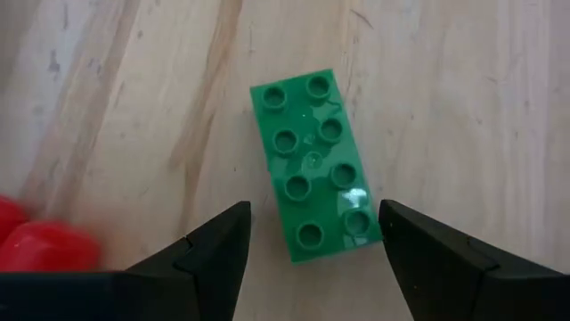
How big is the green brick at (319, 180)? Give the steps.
True span ≈ 6.2 cm
Opposite edges: (293, 77), (337, 251)
Span in pixels = √((337 - 293)² + (251 - 77)²) = 179 px
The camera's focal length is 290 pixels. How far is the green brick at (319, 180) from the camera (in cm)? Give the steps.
Distance from the camera = focal length · true span / span in pixels = 290 · 6.2 / 179 = 10.0 cm
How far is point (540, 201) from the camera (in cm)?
11.4
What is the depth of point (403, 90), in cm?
12.3
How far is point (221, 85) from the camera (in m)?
0.125
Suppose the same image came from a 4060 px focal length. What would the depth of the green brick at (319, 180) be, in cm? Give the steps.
Distance from the camera = focal length · true span / span in pixels = 4060 · 6.2 / 179 = 140.6 cm
